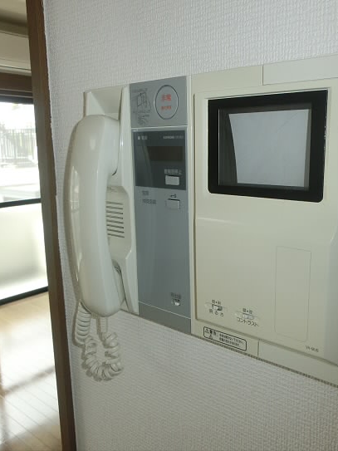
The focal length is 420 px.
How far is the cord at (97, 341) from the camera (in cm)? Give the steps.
Opposite edges: (78, 302), (109, 380)
Physical size: about 9.5 cm
Size in pixels = sqrt((109 - 78)^2 + (380 - 302)^2) = 84 px
Depth = focal length * physical size / size in pixels = 420 * 9.5 / 84 = 47.5 cm
